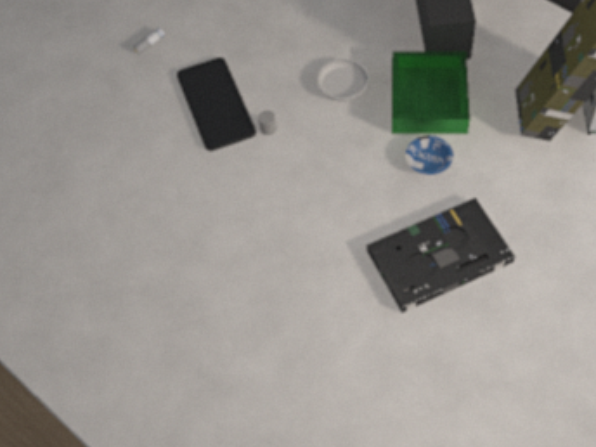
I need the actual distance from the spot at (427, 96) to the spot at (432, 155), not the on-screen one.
About 4 inches.
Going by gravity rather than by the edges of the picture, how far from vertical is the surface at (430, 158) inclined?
About 88°.
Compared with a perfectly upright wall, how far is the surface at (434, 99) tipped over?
About 90°.
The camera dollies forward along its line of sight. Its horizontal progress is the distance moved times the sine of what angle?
About 31°.
